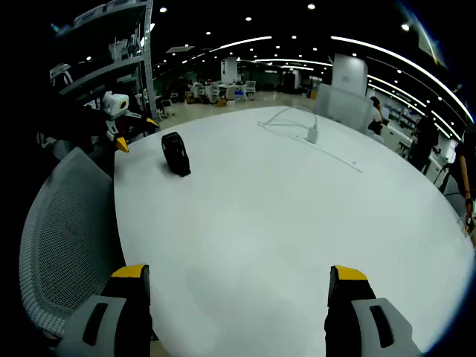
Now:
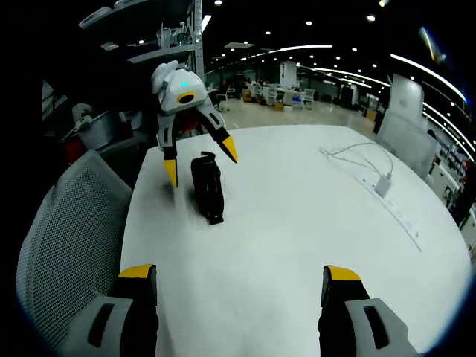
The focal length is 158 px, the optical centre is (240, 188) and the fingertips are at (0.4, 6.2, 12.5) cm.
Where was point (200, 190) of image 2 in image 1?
[171, 154]
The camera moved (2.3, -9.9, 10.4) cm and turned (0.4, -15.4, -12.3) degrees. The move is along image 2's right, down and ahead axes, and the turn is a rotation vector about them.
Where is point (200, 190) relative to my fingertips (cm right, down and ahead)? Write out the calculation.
In image 1: (171, 154)
Lens distortion: too large to triangulate
Depth ≈ 25.9 cm
Right of the camera ≈ -6.7 cm
Down from the camera ≈ 0.4 cm
Offset = (right, down, depth) − fingertips = (-6.7, 0.4, 25.9) − (0.4, 6.2, 12.5) = (-7.1, -5.8, 13.4) cm
If I closed now, would that point be between the fingertips? no
